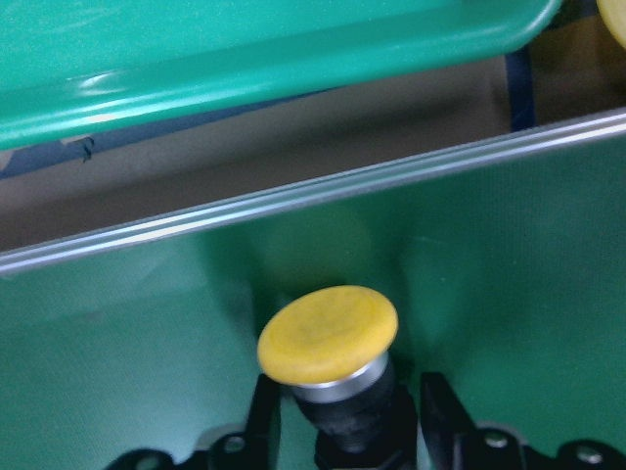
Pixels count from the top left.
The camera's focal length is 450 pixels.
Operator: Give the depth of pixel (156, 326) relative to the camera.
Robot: 14.3 centimetres
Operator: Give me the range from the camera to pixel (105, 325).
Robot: 14.2 centimetres
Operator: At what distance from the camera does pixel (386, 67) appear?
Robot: 15.9 centimetres
